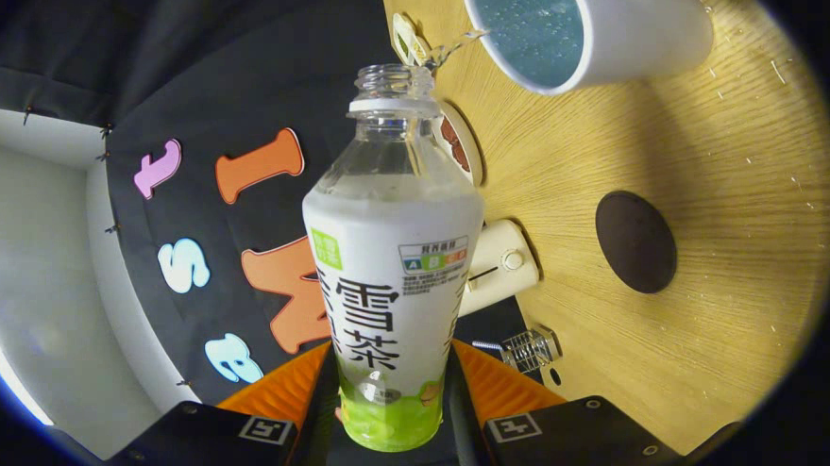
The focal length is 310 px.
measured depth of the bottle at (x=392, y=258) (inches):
3.2
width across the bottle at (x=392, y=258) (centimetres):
5.0
